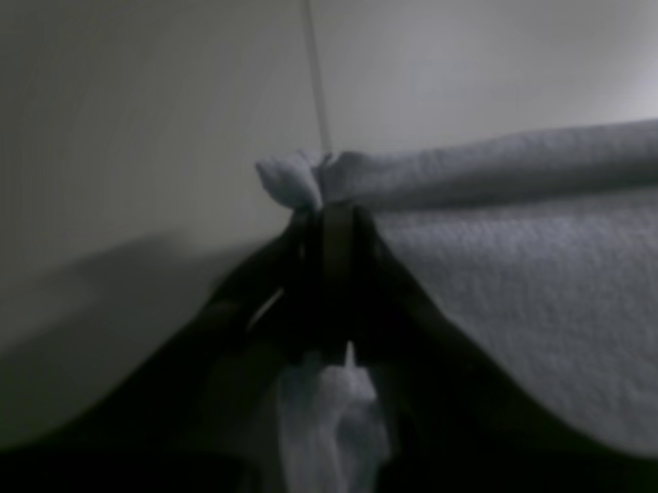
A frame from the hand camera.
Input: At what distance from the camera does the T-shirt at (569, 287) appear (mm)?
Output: 134
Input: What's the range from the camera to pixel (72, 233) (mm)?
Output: 149
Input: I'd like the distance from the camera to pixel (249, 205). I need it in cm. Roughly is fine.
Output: 15
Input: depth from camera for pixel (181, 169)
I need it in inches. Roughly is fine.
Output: 6
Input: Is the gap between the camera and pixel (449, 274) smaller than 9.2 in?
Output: Yes
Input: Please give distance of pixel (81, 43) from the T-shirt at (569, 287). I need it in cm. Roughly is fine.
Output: 22
